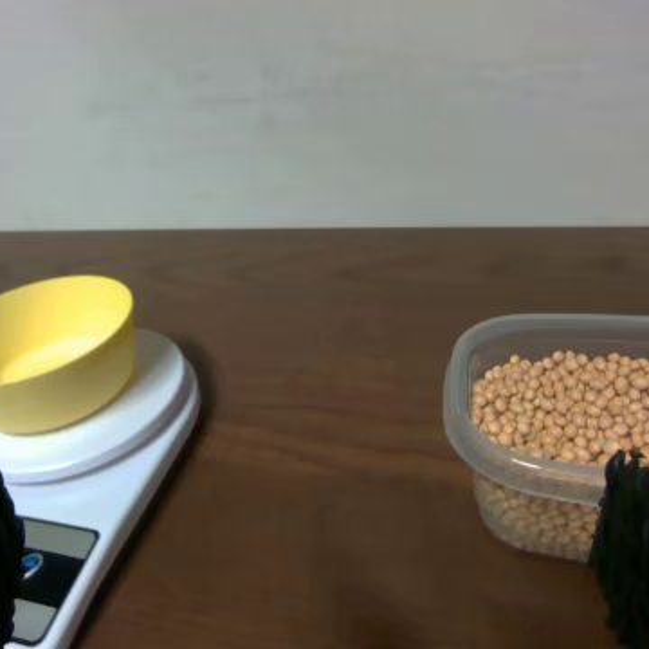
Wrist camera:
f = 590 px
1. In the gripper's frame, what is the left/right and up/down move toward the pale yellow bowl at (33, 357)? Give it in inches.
Left 6.9 inches, then down 4.3 inches.
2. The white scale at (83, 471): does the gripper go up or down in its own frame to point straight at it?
Down.
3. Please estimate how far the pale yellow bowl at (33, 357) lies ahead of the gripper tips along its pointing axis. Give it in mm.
264 millimeters.
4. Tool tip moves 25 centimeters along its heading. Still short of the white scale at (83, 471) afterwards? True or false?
False.
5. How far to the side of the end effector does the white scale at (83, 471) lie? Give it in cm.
Left 11.4 centimeters.
